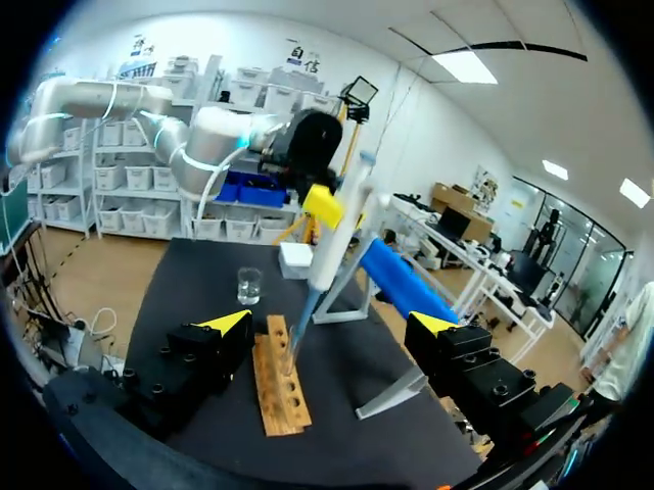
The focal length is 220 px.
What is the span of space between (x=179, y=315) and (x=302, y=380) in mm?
333

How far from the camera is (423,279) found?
2646 mm

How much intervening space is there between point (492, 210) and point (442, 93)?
3.278 m

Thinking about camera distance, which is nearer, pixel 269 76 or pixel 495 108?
pixel 269 76

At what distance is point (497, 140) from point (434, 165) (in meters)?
2.036

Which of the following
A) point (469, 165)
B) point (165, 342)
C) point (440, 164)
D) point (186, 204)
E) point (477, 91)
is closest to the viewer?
point (165, 342)

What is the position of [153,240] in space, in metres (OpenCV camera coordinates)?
(-1.837, 0.014, 1.671)

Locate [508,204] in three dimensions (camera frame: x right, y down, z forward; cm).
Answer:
(469.3, -91.4, 425.5)

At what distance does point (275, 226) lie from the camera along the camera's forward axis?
2.253 m

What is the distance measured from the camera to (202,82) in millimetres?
1151

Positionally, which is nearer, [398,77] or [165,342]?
[165,342]

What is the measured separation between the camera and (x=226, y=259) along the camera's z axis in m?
0.674

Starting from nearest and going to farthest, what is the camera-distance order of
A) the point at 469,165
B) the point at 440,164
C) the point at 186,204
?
1. the point at 186,204
2. the point at 440,164
3. the point at 469,165

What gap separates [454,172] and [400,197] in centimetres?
166.4

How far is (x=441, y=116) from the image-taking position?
103.15 inches

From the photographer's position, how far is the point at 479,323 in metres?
1.957

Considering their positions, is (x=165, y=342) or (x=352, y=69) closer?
(x=165, y=342)

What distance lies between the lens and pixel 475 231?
2836 mm

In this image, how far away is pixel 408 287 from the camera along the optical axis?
356mm

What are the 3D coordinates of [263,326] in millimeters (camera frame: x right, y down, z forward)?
(-170, 216, 485)

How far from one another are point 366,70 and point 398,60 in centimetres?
53.0

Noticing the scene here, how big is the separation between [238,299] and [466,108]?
3.977 meters

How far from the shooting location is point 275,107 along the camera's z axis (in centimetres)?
154.4
